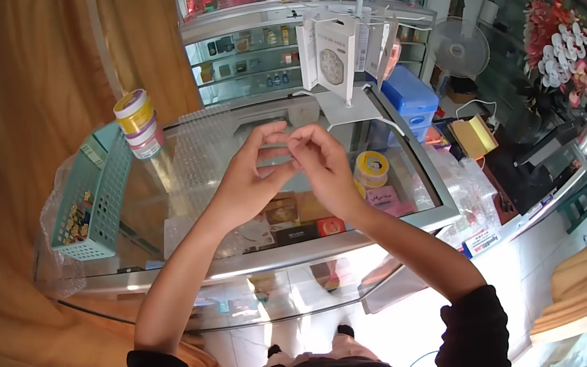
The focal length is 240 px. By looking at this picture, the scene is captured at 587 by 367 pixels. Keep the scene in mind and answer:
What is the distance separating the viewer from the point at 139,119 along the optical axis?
400 mm

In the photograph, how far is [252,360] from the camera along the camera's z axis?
3.457 feet

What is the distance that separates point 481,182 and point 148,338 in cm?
85.4

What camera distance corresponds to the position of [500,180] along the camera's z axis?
0.624m

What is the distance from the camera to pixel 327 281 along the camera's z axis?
3.804 feet

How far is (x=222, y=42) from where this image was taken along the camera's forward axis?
1.416 meters

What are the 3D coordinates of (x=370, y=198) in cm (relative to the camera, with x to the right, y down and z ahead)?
(18.6, 3.6, 56.9)

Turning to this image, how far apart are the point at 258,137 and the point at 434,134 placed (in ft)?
2.103

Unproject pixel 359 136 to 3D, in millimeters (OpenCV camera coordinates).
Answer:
(188, -138, 680)

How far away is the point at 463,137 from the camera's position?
0.686 m

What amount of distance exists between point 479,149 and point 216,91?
1956 millimetres

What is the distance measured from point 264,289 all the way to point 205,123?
3.473 ft

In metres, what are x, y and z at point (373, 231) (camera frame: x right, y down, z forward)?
(0.091, 0.055, 0.267)

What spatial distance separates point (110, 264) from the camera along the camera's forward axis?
1.809 ft

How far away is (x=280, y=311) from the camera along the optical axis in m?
1.161

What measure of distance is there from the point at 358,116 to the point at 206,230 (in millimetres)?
340

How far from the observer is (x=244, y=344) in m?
1.109
